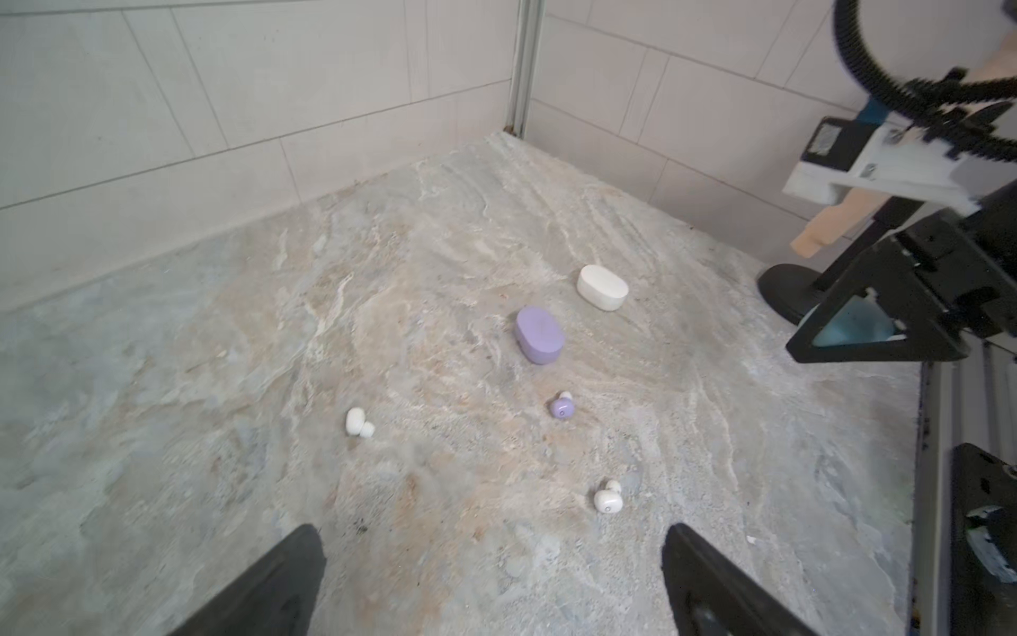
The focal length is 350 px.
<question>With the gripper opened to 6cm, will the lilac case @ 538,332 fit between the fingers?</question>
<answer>Yes.</answer>
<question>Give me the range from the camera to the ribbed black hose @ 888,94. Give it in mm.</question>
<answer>201mm.</answer>
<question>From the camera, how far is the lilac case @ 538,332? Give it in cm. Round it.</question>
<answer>36cm.</answer>
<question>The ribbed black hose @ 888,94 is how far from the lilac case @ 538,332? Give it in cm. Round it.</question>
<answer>27cm.</answer>
